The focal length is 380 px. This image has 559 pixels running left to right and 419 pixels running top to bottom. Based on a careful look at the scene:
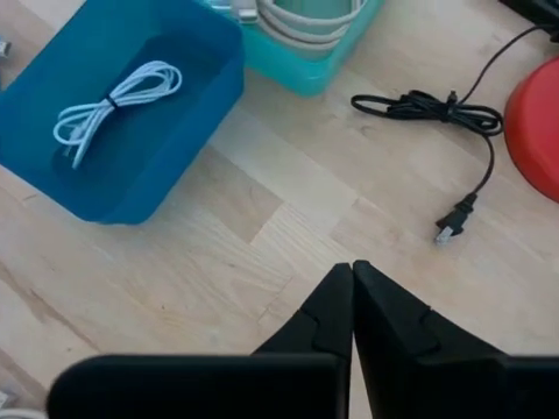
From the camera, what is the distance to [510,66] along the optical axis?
35.3 cm

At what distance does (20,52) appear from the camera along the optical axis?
0.38 metres

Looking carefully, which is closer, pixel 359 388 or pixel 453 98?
pixel 359 388

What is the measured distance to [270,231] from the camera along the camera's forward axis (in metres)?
0.33

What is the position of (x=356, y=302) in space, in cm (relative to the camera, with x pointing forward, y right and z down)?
(8.5, 1.8, 2.1)

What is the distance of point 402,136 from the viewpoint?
1.128ft

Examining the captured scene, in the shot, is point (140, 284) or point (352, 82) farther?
point (352, 82)

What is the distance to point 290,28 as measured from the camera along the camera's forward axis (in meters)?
0.34

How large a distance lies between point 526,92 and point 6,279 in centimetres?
48.2

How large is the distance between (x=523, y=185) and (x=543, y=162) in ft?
0.09

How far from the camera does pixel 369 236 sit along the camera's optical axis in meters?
0.33

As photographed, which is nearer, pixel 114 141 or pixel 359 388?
pixel 359 388

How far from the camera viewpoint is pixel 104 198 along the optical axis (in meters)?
0.34

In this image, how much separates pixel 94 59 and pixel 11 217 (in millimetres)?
155

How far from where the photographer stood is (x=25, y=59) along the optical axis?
378 mm

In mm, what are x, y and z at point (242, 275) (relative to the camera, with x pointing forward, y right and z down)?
(325, -30, 56)

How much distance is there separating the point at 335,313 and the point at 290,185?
27.2 cm

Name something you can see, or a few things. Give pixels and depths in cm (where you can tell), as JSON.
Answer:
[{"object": "blue bin", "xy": [171, 175], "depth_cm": 32.7}, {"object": "small white cable", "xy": [113, 104]}]
